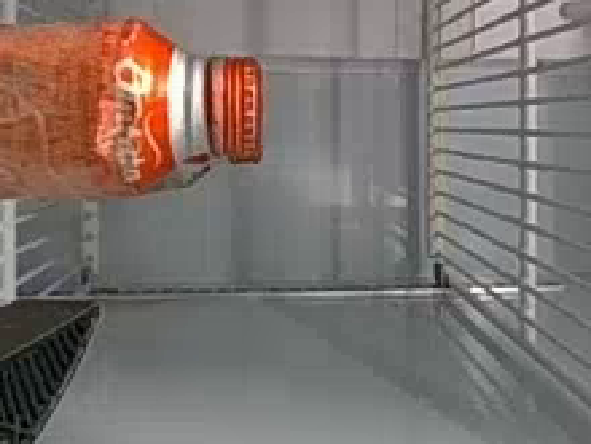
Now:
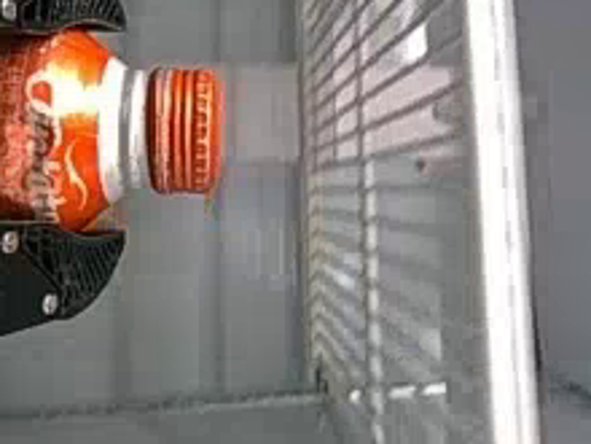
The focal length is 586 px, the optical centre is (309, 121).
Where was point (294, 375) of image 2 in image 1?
[411, 270]
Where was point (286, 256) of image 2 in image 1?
[402, 156]
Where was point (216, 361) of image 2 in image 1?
[332, 254]
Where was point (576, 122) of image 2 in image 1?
out of view
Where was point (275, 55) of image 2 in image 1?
out of view
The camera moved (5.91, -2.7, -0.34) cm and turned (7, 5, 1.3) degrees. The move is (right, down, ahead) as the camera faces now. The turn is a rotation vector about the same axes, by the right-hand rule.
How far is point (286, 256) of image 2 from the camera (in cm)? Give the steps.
Match in image 1: (402, 156)
Lens distortion: small
With the camera's turn undone = (402, 156) rotated by (-7, -5, -1.3) degrees = (353, 226)
Shift in x = 353 - 286 = 67 px
Pixels from centre = 353 - 309 = 44 px
Depth = (focal length * move right - pixels from centre * move ahead) / shift = (586 * 5.91 - 44 * (-0.34)) / 67 = (3463.26 - (-14.96)) / 67 = 3478.22 / 67 = 51.9 cm
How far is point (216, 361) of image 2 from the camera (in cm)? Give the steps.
Match in image 1: (332, 254)
Lens distortion: small
With the camera's turn undone = (332, 254) rotated by (-7, -5, -1.3) degrees = (285, 332)
Shift in x = 285 - 216 = 69 px
Pixels from centre = 285 - 309 = -24 px
Depth = (focal length * move right - pixels from centre * move ahead) / shift = (586 * 5.91 - (-24) * (-0.34)) / 69 = (3463.26 - 8.16) / 69 = 3455.1 / 69 = 50.1 cm
